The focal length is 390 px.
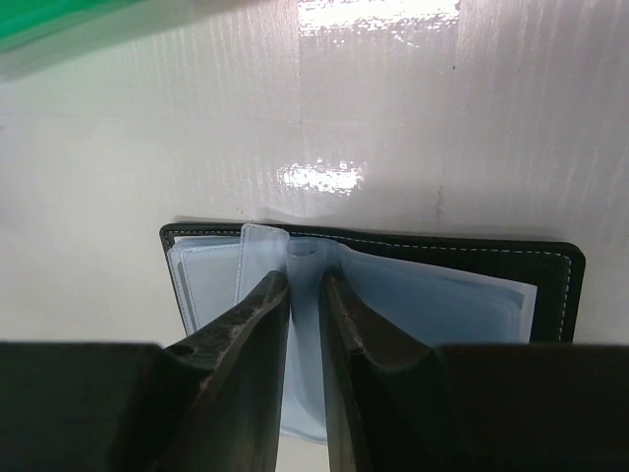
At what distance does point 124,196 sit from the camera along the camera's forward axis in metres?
0.178

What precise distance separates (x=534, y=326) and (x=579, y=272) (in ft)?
0.073

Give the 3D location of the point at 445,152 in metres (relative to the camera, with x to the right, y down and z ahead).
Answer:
(0.041, -0.025, 0.119)

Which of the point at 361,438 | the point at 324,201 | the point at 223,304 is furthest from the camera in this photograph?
the point at 223,304

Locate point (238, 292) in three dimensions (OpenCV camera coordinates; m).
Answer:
(-0.030, 0.024, 0.159)

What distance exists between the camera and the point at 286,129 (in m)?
0.136

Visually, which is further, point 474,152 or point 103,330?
point 103,330

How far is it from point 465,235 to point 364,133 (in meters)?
0.047

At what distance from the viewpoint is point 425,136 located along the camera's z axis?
119mm

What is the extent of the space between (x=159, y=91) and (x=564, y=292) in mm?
158

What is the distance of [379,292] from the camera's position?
13.5 centimetres

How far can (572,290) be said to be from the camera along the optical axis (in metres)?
0.116

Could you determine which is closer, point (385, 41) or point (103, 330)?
point (385, 41)

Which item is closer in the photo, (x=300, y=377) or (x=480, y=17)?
(x=480, y=17)

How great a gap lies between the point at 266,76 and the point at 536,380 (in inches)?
4.88

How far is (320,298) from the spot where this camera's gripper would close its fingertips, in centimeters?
1.5

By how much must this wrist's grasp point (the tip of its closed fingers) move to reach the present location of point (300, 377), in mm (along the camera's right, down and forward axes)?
(-2, 41, 10)

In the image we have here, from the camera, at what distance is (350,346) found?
0.076m

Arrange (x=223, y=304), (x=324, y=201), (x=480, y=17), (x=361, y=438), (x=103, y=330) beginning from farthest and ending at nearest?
1. (x=103, y=330)
2. (x=223, y=304)
3. (x=324, y=201)
4. (x=480, y=17)
5. (x=361, y=438)

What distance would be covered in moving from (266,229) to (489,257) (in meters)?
0.078

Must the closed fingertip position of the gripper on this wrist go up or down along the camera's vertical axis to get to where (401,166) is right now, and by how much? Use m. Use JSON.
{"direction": "up", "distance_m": 0.040}

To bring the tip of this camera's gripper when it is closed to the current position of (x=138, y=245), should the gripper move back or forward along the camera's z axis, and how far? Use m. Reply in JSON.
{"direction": "forward", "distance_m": 0.038}

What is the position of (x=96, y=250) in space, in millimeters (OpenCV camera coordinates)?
(-113, 9, 201)

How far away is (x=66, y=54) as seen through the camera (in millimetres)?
160

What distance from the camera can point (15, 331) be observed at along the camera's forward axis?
272 mm

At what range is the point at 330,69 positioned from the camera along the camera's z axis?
0.122 metres

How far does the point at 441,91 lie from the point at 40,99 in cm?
17.5
